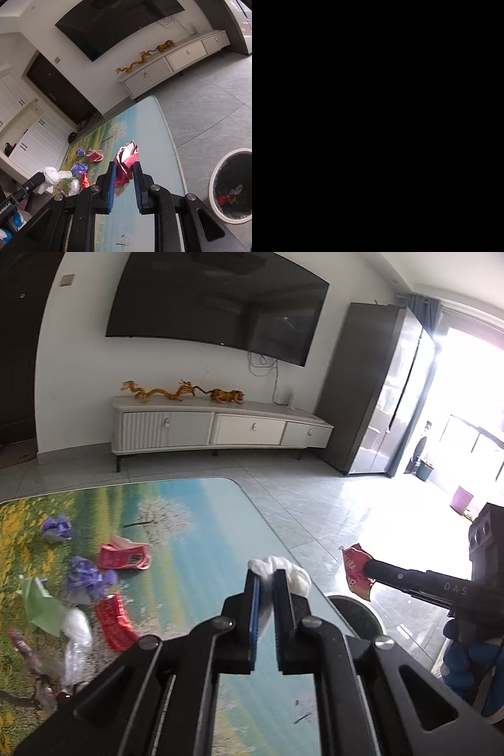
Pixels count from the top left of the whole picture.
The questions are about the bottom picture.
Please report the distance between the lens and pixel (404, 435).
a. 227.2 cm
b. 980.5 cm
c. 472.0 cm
a.
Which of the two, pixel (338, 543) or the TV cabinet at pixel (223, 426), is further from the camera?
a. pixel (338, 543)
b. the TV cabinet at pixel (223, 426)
b.
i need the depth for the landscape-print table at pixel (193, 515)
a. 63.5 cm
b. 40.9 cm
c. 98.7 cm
b.
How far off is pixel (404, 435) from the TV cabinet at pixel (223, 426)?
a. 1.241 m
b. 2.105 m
b.
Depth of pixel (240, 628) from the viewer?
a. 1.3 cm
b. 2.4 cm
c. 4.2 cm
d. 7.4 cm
d.
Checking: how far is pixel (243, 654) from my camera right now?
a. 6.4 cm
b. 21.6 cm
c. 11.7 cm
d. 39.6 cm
a.
